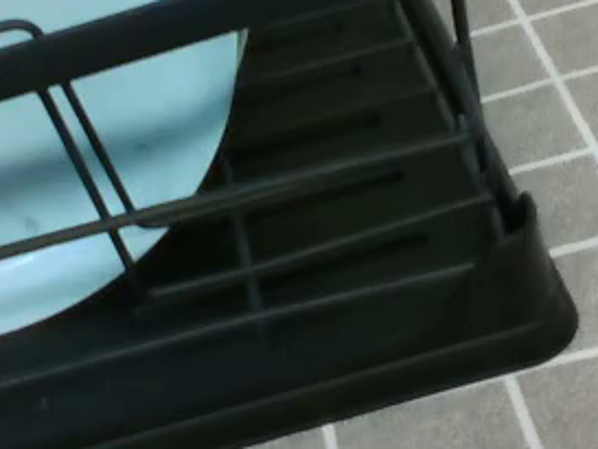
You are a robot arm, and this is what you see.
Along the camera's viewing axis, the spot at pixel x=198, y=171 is 0.353 meters out.
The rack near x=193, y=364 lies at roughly 0.333 meters from the camera.
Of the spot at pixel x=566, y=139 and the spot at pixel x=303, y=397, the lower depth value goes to the spot at pixel x=303, y=397.
